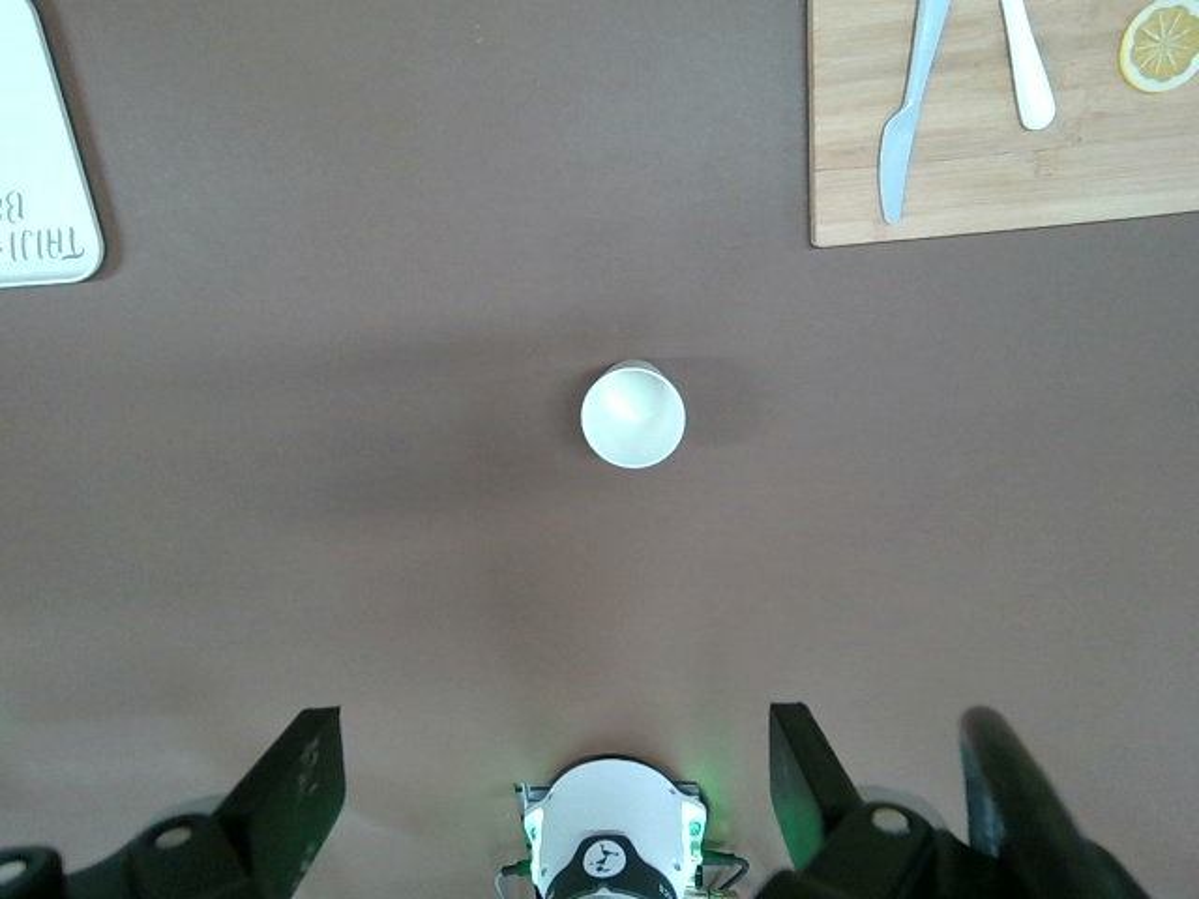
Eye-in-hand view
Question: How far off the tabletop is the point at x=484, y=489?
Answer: It's 0.0 cm up.

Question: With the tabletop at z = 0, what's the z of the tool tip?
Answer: The tips are 46.0 cm up.

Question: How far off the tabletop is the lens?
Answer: The camera is at 59.6 cm.

